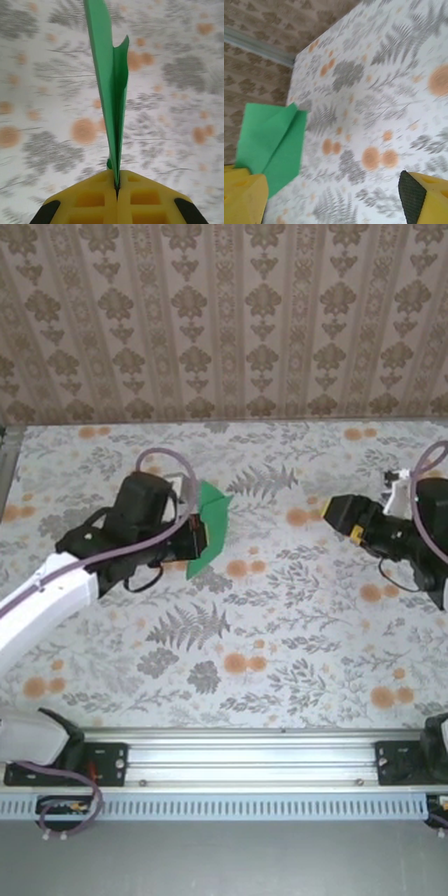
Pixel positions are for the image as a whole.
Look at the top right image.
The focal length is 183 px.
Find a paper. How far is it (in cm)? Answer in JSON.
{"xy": [270, 140], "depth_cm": 25.9}
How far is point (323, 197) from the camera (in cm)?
41.4
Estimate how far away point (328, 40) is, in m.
0.581
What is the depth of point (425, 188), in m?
0.071
